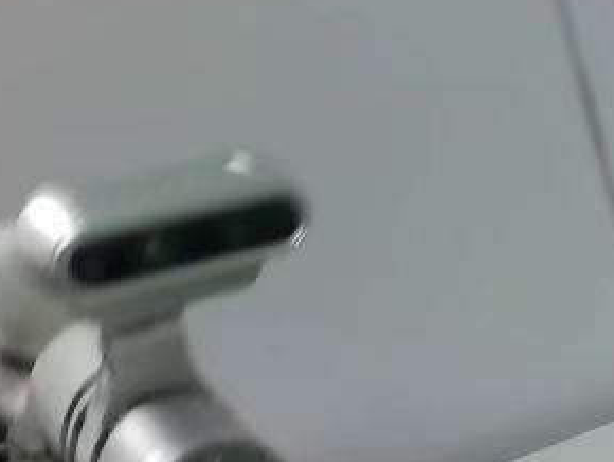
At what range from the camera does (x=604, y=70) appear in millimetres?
834

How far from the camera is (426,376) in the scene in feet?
2.842

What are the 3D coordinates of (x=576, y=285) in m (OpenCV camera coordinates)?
(0.183, 0.037, 0.862)

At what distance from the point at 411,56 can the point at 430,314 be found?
0.569ft

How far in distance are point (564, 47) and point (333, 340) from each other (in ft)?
0.807

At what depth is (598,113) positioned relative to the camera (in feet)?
2.752

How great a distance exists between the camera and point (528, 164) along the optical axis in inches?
33.13

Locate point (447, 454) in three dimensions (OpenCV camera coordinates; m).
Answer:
(0.097, 0.153, 0.878)

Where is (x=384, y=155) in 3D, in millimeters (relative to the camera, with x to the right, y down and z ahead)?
(50, -49, 832)

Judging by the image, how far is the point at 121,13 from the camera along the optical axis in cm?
80.0

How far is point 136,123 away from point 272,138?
0.085 metres

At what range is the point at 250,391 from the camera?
0.859 metres

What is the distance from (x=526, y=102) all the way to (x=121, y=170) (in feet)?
0.867

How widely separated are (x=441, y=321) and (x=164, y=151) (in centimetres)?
21.5

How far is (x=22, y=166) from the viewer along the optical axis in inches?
32.20

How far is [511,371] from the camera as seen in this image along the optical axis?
87.0 cm

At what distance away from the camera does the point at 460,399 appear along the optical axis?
2.858 ft

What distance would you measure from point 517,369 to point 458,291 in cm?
7.1
